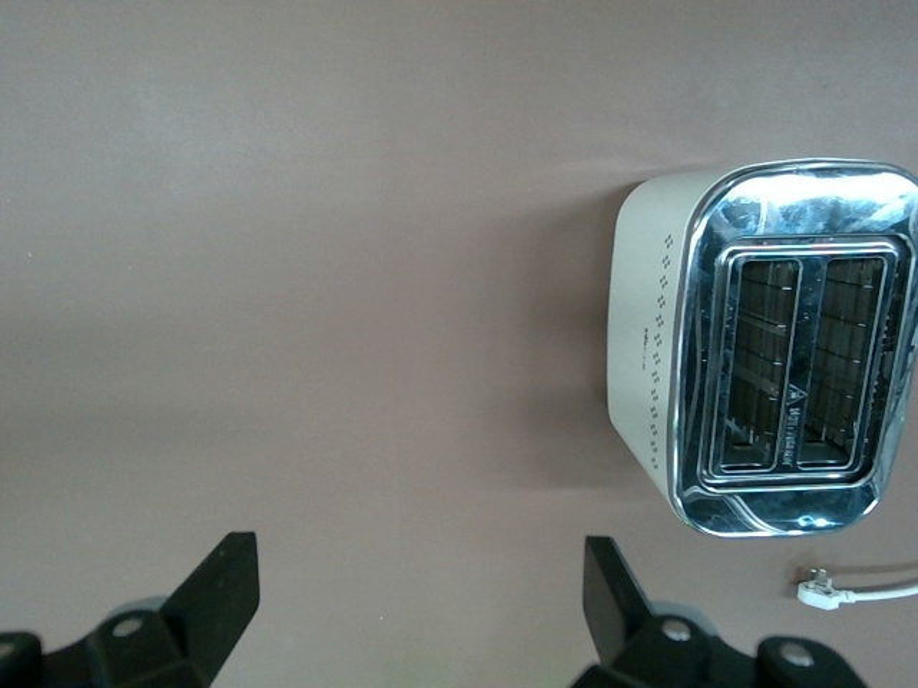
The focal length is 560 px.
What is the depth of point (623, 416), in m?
0.478
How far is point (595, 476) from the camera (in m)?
0.560
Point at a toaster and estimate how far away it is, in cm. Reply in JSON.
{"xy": [763, 285], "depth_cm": 35.5}
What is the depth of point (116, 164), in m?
0.477
